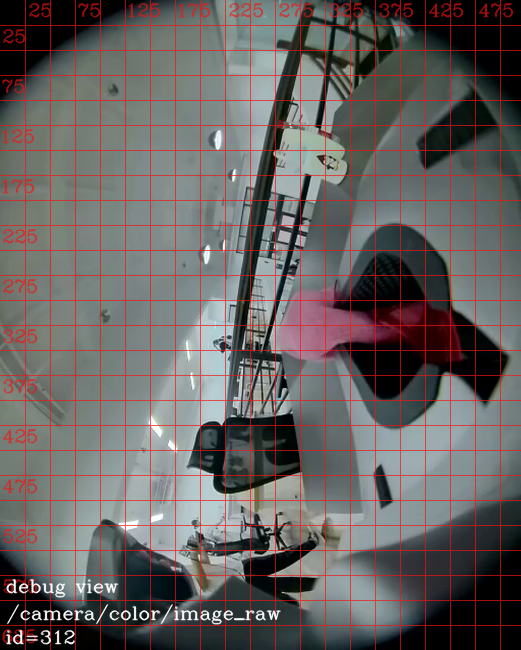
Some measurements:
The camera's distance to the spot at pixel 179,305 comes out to 414 cm.
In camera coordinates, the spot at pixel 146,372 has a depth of 236 cm.
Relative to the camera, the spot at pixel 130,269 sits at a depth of 262 cm.
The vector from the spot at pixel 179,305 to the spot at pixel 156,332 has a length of 131 cm.
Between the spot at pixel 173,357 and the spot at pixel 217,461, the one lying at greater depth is the spot at pixel 173,357.
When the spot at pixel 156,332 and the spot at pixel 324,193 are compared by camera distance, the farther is the spot at pixel 156,332.
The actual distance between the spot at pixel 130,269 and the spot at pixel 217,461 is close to 372 cm.
